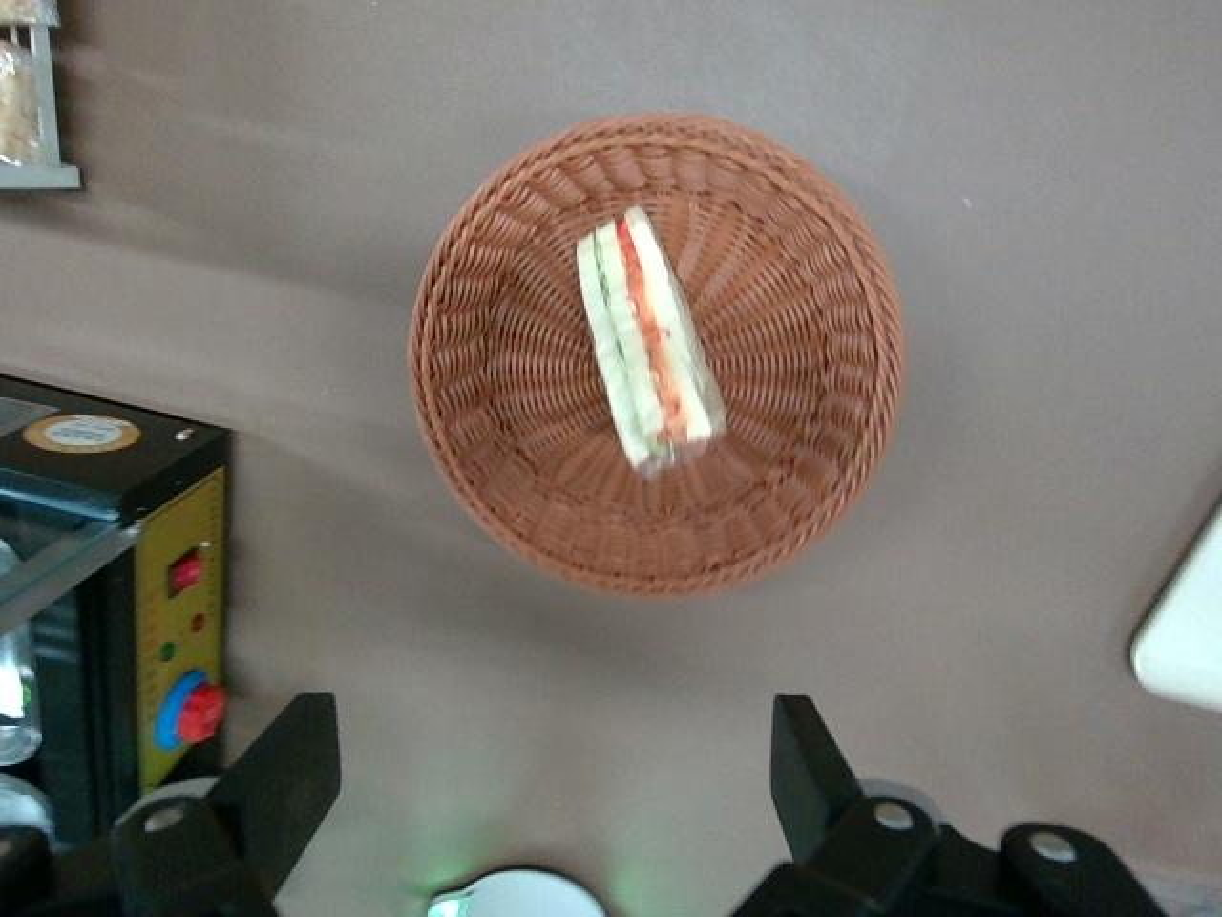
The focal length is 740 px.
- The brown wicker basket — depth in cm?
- Looks like 45.9 centimeters.
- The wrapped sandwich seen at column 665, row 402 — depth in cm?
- Looks like 38.1 centimeters.
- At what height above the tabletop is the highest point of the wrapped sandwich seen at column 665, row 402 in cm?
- Its top is 12.8 centimeters up.
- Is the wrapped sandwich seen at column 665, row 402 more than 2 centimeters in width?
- Yes.
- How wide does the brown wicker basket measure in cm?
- Roughly 28.9 centimeters.
